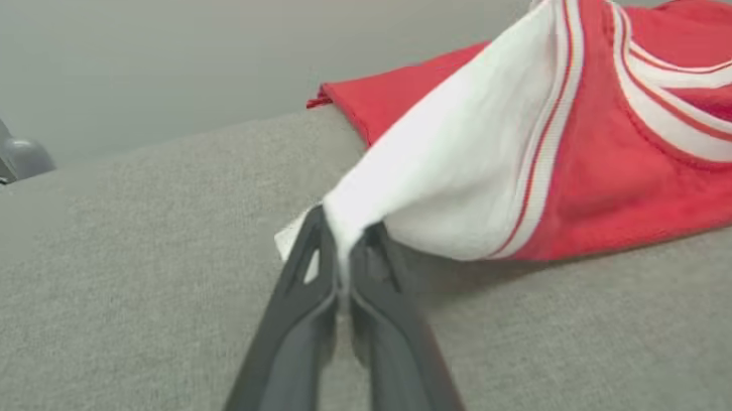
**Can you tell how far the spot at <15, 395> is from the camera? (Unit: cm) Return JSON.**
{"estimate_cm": 19.6}

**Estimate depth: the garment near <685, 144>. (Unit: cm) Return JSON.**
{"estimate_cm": 22.9}

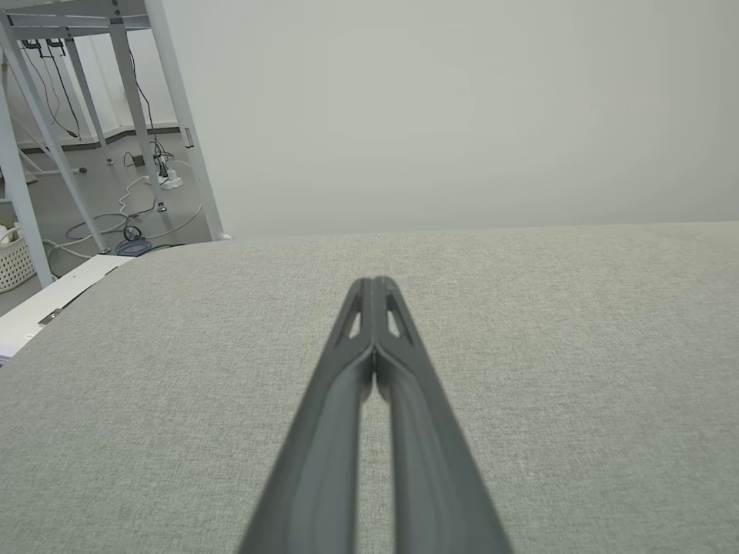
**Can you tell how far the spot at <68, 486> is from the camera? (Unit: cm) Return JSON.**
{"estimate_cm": 22.0}

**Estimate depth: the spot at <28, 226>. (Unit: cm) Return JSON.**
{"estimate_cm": 91.1}

